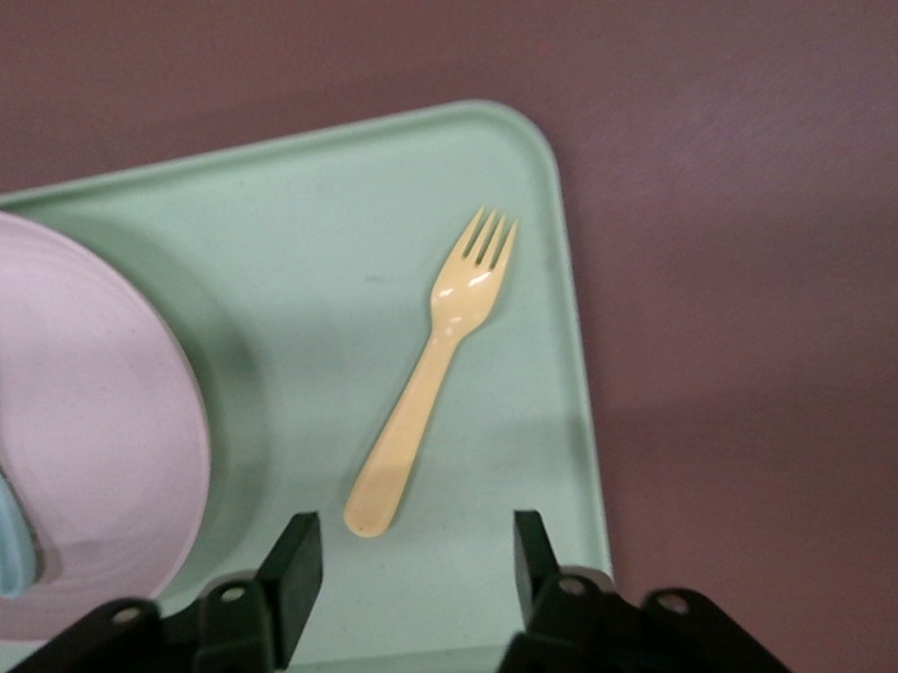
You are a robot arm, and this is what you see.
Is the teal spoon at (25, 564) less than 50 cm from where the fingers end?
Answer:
Yes
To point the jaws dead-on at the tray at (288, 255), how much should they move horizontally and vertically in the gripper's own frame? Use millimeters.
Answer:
59 mm to the left; 87 mm up
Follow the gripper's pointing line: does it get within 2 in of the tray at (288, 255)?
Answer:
No
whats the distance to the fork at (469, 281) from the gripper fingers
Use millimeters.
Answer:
106 mm
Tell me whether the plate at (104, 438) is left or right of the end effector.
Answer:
Left
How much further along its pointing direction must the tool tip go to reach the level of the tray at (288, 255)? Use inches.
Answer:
3.2 in
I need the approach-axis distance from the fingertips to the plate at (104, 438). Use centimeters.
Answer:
9.0 cm
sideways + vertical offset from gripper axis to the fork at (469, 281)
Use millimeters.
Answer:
18 mm to the right; 76 mm up
